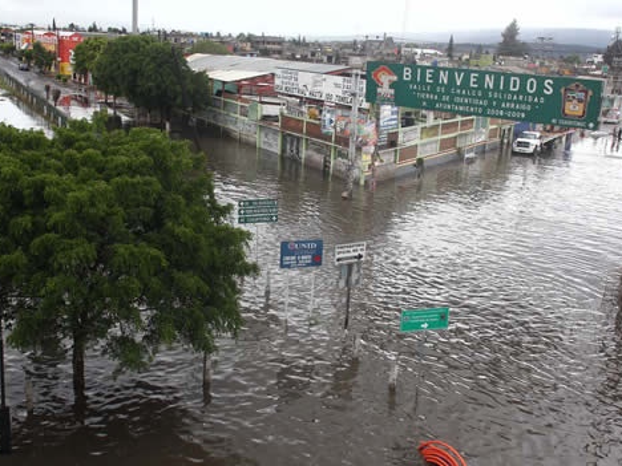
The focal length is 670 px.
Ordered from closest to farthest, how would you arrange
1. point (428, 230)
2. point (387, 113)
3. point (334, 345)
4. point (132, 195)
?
point (132, 195) → point (334, 345) → point (428, 230) → point (387, 113)

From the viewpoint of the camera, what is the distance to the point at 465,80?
24949mm

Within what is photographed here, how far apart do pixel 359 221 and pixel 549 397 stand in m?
15.5

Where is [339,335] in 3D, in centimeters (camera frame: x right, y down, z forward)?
(80, 286, 1872)

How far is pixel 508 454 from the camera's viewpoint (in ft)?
44.8

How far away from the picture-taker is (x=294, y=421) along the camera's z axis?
14.5m

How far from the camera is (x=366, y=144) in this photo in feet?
119

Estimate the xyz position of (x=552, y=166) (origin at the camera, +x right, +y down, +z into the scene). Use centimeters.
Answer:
(1766, -487, 4913)

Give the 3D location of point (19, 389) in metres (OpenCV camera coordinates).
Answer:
(-6.60, 3.55, 15.16)

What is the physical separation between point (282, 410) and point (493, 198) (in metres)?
25.2

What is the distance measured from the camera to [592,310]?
848 inches

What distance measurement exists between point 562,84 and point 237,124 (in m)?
31.3

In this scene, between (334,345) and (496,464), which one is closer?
(496,464)

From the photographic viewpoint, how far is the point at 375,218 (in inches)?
1225

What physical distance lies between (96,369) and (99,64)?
42874 millimetres

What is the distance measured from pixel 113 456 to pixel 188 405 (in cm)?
224

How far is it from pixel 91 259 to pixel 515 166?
4116 cm

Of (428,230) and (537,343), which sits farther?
(428,230)

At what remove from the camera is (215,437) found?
13746mm

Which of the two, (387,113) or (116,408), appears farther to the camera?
(387,113)

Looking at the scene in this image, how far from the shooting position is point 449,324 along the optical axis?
19836 millimetres

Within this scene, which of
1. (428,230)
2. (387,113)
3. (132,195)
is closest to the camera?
(132,195)

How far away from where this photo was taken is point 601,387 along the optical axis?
16.7 m
